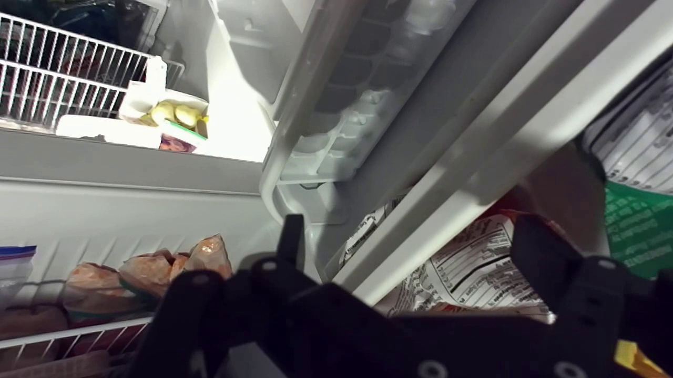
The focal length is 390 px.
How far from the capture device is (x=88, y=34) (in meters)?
1.081

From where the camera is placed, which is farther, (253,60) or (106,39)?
(106,39)

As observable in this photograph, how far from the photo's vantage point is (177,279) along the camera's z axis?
4.28 inches

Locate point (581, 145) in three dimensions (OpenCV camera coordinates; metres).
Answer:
(0.105, -0.019, 0.167)

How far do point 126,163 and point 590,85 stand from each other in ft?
1.668

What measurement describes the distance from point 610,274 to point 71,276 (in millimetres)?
653

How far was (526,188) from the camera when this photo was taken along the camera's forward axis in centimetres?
25.3

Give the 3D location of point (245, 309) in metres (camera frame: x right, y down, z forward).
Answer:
(-0.027, 0.035, 0.112)

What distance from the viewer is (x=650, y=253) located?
0.540 ft

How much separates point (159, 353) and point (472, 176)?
0.523 ft

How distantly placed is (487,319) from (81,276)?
627mm

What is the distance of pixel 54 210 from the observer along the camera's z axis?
447 millimetres

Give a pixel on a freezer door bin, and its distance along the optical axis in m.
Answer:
(413,262), 0.241 m

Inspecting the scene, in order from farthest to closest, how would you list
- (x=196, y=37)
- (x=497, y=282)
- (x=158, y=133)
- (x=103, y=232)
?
(x=196, y=37), (x=158, y=133), (x=103, y=232), (x=497, y=282)

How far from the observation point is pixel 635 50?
0.136 metres

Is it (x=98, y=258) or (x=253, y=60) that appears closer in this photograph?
(x=98, y=258)

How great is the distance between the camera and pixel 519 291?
0.197 metres

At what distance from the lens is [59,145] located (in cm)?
45.6

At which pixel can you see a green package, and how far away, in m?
[639,226], 0.168 m
